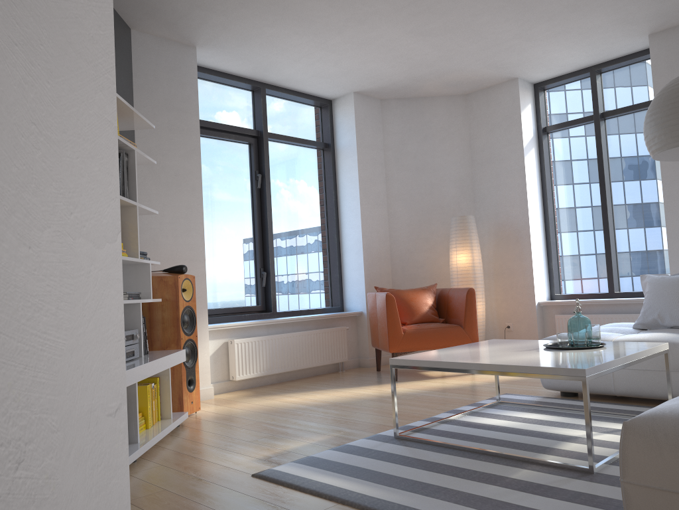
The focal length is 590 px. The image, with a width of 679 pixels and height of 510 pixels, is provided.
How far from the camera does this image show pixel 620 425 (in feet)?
10.5

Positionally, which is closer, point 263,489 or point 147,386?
point 263,489

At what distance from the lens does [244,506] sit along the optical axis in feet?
7.69

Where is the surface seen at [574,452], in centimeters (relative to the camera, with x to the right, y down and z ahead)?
(111, 93, 277)

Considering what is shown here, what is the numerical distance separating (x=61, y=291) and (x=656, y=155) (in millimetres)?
3466

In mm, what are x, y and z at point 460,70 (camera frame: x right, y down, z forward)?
(1235, -1877, 5999)

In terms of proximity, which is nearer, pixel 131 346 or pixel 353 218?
pixel 131 346

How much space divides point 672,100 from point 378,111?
402cm

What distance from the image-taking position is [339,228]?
6602mm

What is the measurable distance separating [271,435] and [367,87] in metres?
4.10

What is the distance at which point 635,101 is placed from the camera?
589 cm

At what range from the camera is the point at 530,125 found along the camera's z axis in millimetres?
6401

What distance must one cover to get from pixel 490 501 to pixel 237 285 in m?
3.90

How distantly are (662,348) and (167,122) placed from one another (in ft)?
12.8

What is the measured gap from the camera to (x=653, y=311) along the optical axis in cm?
423

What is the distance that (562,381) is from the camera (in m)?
4.05

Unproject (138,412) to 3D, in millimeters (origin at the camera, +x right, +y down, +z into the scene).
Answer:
(-1193, 937, 3497)

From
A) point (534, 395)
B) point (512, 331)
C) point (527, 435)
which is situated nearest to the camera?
point (527, 435)

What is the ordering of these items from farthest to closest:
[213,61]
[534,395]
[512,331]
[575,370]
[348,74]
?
[512,331]
[348,74]
[213,61]
[534,395]
[575,370]

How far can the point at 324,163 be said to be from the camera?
6.70 meters

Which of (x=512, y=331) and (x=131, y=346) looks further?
(x=512, y=331)

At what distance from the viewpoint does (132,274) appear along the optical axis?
12.6 feet

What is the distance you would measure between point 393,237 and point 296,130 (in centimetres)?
161
